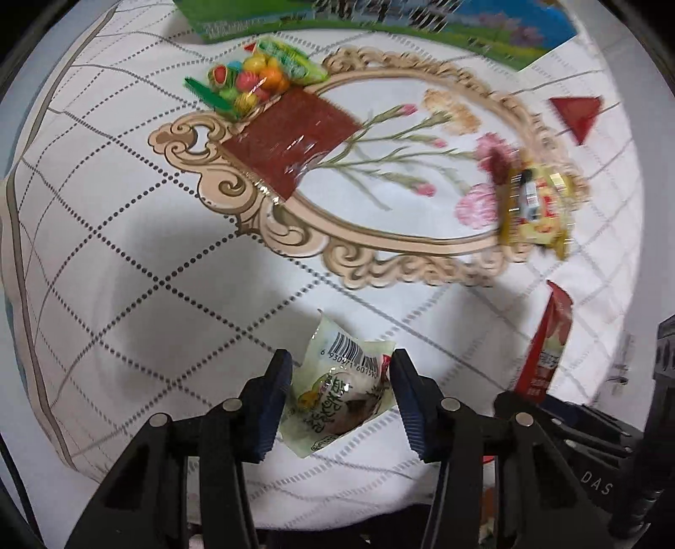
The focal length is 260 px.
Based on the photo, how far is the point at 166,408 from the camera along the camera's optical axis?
111 millimetres

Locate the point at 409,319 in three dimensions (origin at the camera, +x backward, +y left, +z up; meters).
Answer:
(-0.149, -0.041, -0.019)

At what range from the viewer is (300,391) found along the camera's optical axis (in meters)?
0.100

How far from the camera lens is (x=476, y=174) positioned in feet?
0.514

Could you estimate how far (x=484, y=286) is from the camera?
160mm

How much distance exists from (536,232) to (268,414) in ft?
0.711

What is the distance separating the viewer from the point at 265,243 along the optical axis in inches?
5.44

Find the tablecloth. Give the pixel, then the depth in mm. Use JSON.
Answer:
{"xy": [126, 253], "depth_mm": 105}

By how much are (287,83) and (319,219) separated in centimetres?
10.4

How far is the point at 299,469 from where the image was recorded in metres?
0.131

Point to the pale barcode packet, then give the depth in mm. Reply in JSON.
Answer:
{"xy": [341, 380], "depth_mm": 97}

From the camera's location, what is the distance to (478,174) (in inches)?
6.18

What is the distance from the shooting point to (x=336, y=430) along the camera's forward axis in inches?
3.87

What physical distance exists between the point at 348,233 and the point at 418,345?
7.8cm

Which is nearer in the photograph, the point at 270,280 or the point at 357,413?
the point at 357,413

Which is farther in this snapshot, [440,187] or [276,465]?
[440,187]

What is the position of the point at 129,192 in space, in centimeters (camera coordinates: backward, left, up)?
(-10.6, 12.3, 5.5)

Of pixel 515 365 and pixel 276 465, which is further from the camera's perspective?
pixel 515 365

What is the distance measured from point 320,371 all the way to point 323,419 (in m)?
0.022
